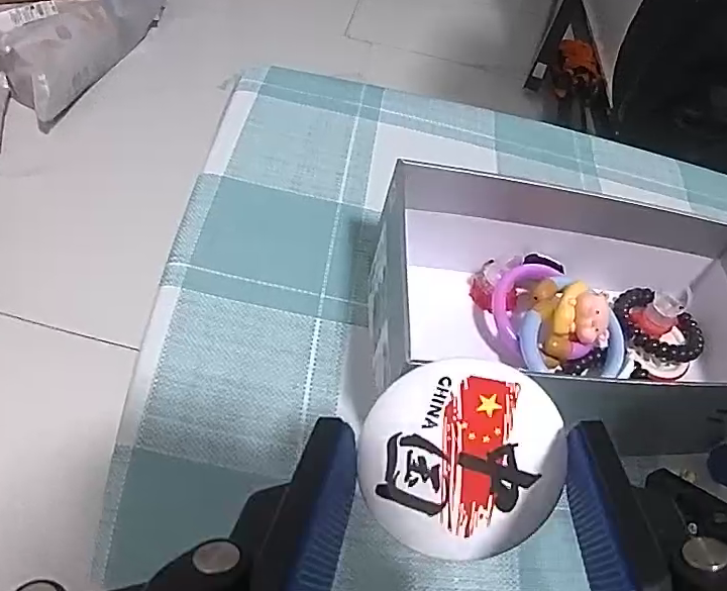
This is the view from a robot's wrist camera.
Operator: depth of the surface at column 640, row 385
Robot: 197 millimeters
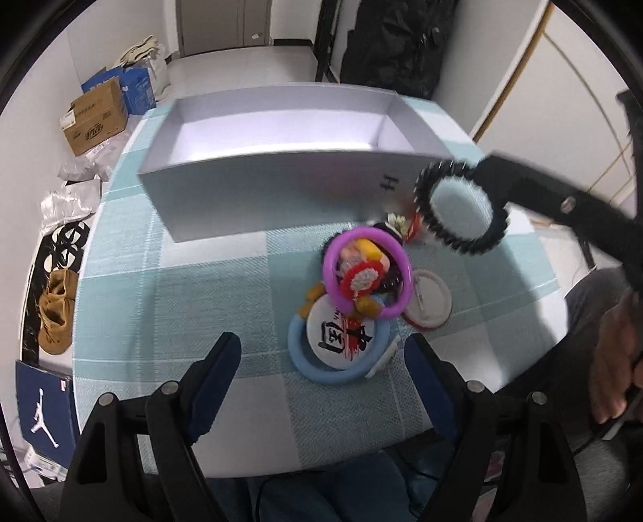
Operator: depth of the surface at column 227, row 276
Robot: 141 millimeters
